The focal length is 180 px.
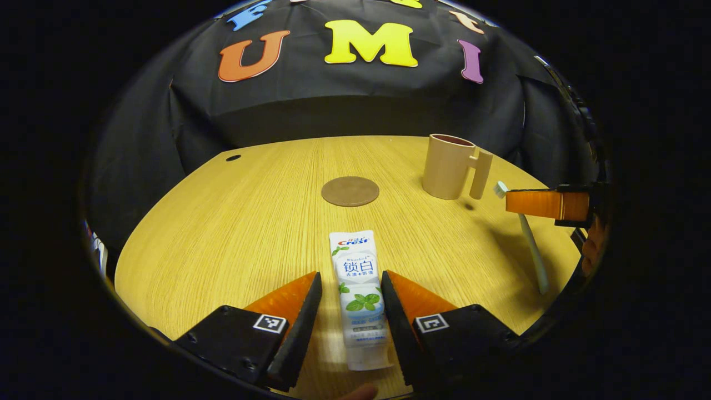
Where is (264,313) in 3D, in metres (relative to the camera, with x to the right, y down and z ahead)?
(-0.054, 0.072, 0.079)

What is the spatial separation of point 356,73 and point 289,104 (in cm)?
27.2

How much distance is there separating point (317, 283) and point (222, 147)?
0.727 metres

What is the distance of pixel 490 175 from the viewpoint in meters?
0.339

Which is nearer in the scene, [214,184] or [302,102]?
[214,184]

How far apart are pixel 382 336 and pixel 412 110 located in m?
0.738

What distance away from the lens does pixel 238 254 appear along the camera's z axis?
0.170m

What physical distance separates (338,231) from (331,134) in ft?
1.688

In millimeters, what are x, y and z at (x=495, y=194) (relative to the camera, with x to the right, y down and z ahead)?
(282, -28, 272)

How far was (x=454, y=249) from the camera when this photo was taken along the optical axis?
17.7 centimetres

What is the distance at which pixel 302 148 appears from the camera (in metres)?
0.508

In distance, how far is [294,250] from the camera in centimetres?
18.3

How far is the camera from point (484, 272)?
144 millimetres

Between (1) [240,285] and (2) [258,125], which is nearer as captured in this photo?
(1) [240,285]

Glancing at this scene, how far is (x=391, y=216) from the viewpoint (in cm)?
23.0

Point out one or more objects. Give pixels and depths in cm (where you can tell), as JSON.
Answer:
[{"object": "cup handle", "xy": [480, 174], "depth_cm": 19.7}, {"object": "desk", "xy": [233, 233], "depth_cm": 19.8}, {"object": "toothbrush", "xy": [532, 247]}, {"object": "coaster", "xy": [350, 190], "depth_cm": 28.5}, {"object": "toothpaste", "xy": [358, 292], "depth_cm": 12.6}]

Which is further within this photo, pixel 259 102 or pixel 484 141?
pixel 484 141

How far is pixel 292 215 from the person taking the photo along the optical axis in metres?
0.234
